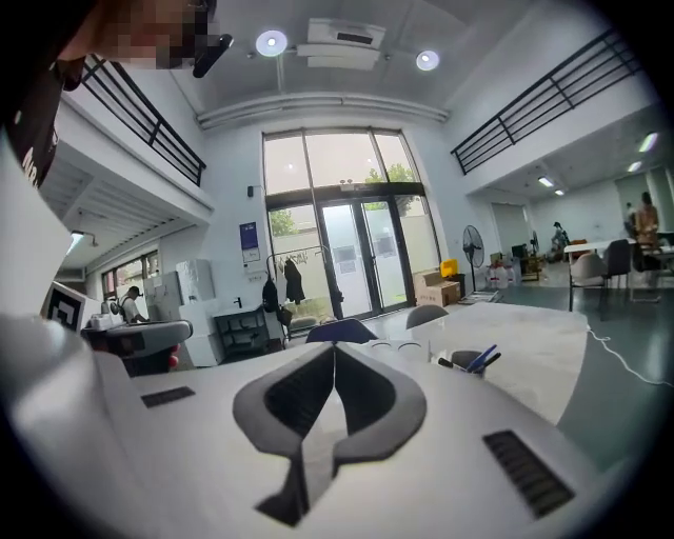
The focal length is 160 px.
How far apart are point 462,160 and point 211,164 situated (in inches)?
230.59

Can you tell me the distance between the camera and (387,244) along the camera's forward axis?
3121 millimetres

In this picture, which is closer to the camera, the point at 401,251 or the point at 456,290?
the point at 456,290

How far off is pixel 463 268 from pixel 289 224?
12.639 ft

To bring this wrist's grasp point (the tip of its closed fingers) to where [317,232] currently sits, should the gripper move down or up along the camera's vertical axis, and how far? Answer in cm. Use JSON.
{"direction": "up", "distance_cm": 70.9}

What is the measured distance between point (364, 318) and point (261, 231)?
247.2 centimetres

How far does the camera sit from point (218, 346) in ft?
6.343

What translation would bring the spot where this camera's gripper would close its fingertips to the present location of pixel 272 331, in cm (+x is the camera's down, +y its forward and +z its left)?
(101.4, 228.2, 106.7)

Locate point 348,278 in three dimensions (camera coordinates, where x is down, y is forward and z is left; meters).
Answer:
(0.229, 2.995, -0.203)

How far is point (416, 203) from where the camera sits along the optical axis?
327.2 cm

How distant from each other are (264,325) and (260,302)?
381 millimetres

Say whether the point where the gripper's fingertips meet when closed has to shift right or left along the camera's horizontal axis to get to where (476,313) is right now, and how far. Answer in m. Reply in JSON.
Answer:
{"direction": "right", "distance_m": 0.719}

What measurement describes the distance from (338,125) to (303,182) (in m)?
1.881

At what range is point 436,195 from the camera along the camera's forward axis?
300.8 cm

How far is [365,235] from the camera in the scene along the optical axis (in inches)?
120.95

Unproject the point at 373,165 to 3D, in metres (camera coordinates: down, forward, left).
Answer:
(-2.296, 3.196, -0.817)

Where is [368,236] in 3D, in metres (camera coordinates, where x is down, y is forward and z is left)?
(-0.601, 3.074, -0.609)

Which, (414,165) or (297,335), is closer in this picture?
(297,335)

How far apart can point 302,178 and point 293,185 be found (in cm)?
25.5

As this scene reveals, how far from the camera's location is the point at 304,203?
114.90 inches

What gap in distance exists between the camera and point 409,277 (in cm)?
309.5

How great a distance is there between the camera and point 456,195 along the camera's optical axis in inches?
120.99

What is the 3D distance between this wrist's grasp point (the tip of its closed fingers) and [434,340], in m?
0.630

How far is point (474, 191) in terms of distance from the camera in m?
2.854

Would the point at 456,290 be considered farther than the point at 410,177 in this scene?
No
